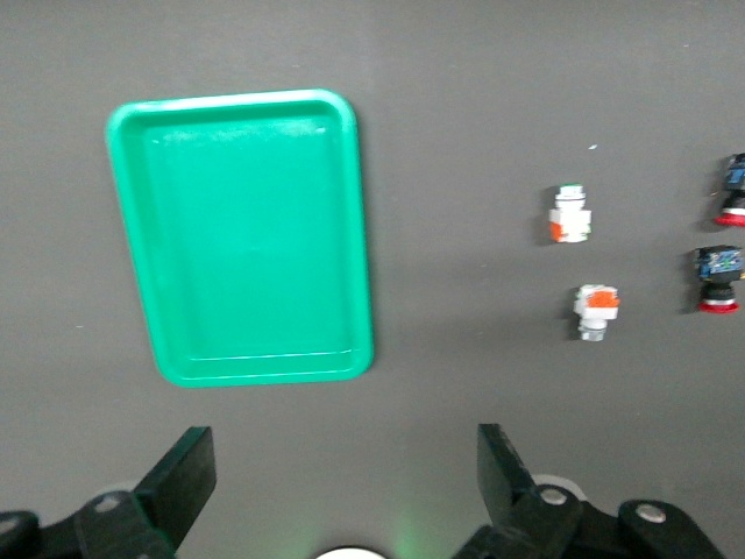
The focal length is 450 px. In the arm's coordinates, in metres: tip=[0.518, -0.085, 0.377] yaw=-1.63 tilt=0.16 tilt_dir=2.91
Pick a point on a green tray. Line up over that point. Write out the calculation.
Green tray: at (239, 186)
Where the gripper would land: (376, 256)
Error right in the image ≈ -0.154 m
Error up in the image ≈ 0.085 m
Image right, in the arm's axes = (cos(yaw), sin(yaw)) = (cos(-1.63), sin(-1.63)) = (-0.059, -0.998)
Image up, in the arm's axes = (-sin(yaw), cos(yaw)) = (0.998, -0.059)
Move = error right · image right + error up · image up = -0.154 · (-0.059, -0.998) + 0.085 · (0.998, -0.059) = (0.094, 0.149) m
New position = tip + move = (0.518, -0.085) + (0.094, 0.149) = (0.612, 0.064) m
Length of the move = √(0.094² + 0.149²) = 0.176 m
Lined up before the move (within 0.02 m)? 0.176 ≥ 0.02, so no
